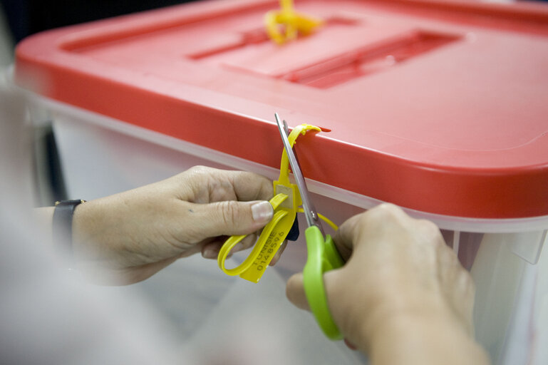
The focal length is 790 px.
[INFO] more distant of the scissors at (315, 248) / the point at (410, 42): the point at (410, 42)
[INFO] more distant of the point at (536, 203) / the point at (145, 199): the point at (145, 199)
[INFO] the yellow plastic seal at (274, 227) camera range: 23 inches
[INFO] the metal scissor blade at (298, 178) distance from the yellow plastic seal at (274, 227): 2 inches
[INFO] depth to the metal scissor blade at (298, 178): 22 inches
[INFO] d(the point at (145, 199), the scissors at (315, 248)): 6 inches
